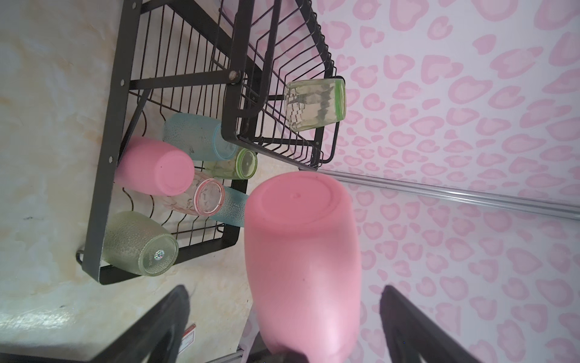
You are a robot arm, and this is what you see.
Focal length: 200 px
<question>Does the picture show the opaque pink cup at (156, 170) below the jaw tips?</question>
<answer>No.</answer>
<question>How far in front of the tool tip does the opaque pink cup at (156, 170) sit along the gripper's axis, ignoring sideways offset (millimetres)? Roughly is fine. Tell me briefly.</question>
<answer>Around 167 mm to go.</answer>
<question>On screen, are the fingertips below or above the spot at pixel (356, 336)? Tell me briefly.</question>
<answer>The fingertips appear above the spot at pixel (356, 336) in the 2D image.</answer>
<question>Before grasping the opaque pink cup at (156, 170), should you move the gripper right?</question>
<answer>No.</answer>
